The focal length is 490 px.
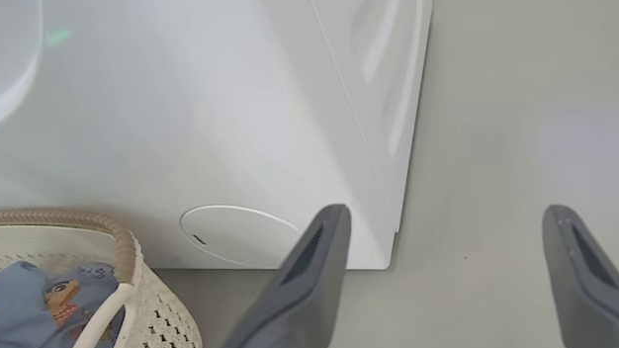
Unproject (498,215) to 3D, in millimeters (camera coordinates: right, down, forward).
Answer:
(170, 39, 424)

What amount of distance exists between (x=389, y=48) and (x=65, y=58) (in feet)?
0.767

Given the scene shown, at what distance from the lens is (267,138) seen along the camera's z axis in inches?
11.59

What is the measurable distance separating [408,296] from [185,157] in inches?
8.23

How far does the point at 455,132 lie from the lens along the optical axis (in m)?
0.500

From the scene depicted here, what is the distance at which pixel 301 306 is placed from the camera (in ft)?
0.261

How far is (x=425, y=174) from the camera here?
18.89 inches

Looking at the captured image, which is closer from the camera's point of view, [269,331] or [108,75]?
[269,331]

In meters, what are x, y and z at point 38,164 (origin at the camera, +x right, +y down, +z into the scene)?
(-0.178, -0.007, 0.379)

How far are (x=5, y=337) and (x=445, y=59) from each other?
1.572 ft

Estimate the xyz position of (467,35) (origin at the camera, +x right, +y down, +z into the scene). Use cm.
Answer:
(19.9, -17.7, 59.3)

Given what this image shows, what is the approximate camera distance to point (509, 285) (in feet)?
1.256

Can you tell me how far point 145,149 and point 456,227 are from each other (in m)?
0.258

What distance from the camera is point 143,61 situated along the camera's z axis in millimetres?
266

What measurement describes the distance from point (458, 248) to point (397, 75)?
16.6cm

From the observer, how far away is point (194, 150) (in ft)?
1.053

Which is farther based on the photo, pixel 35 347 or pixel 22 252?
pixel 22 252

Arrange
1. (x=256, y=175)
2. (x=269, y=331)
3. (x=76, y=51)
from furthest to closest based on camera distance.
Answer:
1. (x=256, y=175)
2. (x=76, y=51)
3. (x=269, y=331)

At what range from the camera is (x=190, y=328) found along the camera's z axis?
1.392ft

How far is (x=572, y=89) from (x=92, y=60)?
1.451 ft

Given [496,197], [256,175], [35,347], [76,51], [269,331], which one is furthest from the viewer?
[496,197]

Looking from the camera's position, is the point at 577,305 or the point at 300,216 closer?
the point at 577,305

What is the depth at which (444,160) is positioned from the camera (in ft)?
1.585
